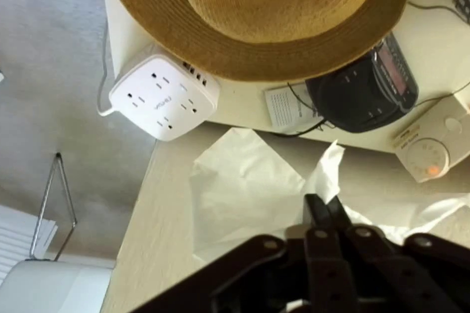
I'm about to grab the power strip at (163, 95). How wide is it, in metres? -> 0.11 metres, roughly.
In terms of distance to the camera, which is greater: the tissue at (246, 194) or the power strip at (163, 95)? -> The power strip, by depth.
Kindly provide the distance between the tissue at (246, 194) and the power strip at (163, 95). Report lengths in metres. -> That's roughly 0.29 metres.
